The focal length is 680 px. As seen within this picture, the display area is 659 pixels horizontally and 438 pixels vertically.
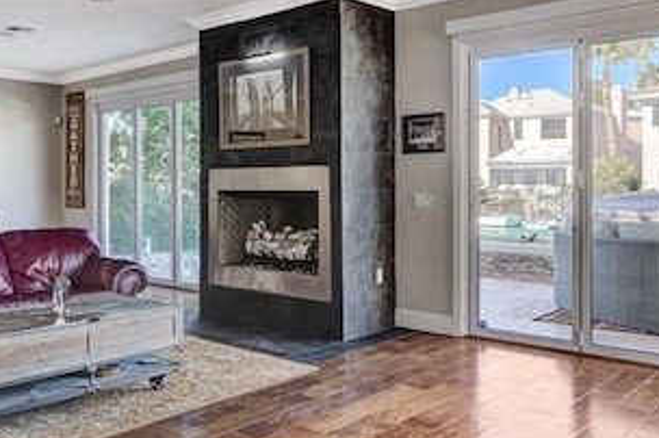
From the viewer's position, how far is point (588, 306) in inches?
199

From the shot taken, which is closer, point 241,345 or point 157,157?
point 241,345

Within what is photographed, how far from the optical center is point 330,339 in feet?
17.5

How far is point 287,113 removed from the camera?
5508mm

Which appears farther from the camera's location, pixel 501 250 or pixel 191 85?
pixel 191 85

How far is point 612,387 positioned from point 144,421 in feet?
8.96

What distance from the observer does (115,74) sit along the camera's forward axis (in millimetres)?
8355

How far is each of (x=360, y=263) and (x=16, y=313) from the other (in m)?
2.66

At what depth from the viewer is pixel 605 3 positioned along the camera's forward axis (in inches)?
188

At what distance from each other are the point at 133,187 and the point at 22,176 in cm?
167

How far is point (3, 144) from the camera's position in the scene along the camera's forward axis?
8445 mm

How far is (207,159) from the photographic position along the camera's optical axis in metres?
6.13

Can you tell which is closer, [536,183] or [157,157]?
[536,183]

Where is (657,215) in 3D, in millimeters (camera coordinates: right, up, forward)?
(2091, 38, 4772)

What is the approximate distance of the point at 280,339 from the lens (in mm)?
5347

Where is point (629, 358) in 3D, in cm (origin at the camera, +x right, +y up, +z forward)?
(195, -91, 491)

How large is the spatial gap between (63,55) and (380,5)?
164 inches

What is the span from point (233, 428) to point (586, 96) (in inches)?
131

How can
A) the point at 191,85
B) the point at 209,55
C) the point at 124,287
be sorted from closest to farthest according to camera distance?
1. the point at 124,287
2. the point at 209,55
3. the point at 191,85

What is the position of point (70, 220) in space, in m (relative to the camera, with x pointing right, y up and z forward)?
(-3.61, -0.01, 9.13)

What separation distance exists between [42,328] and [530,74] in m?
3.83

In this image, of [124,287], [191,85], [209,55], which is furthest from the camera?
[191,85]

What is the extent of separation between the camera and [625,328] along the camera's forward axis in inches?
195
